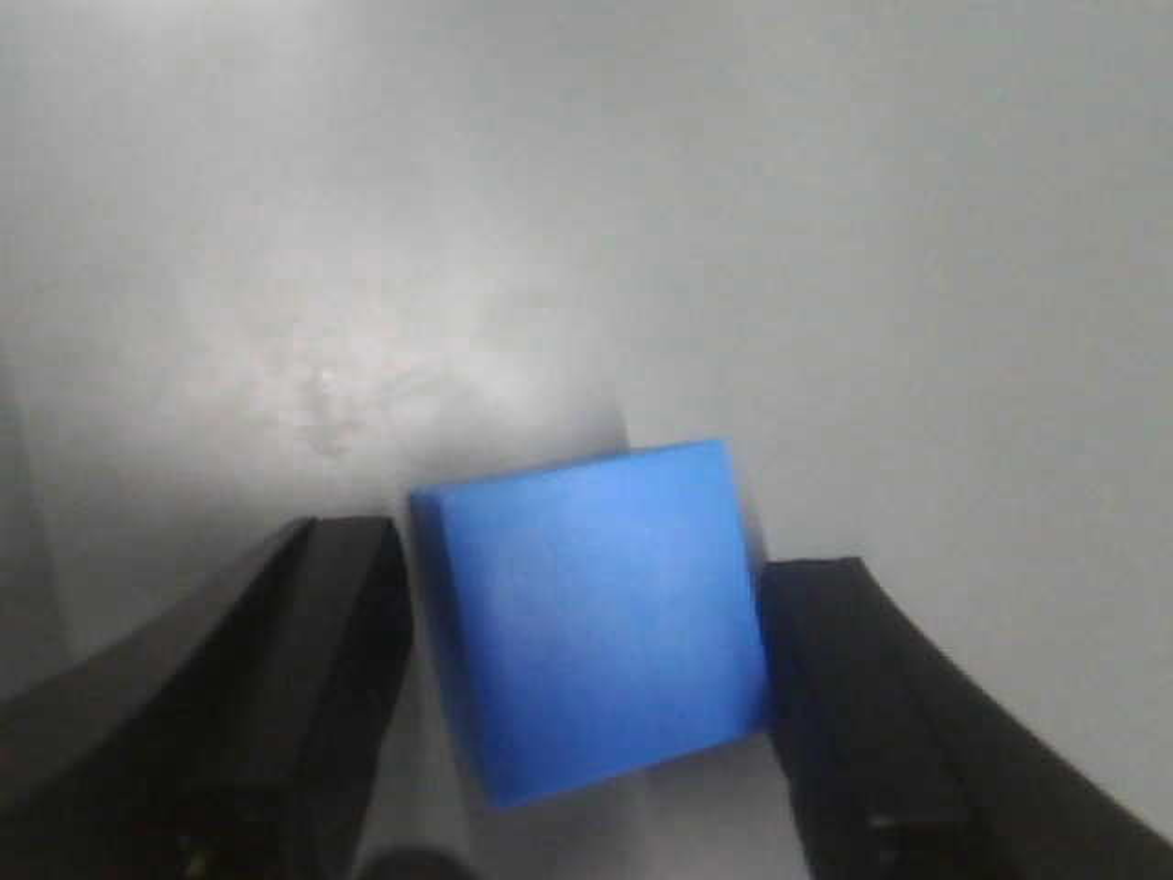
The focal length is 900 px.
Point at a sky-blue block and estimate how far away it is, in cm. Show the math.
Position in the image: (592, 613)
Edges: (567, 467), (620, 772)
Size in the image = √((620 − 567)² + (772 − 467)²) = 310 px
Physical size ≈ 3.7 cm
Depth = focal length × physical size / size in the image = 900 × 3.7 / 310 = 10.7 cm
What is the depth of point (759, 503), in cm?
15.0
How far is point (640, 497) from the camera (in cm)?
11.4
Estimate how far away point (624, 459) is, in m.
0.12
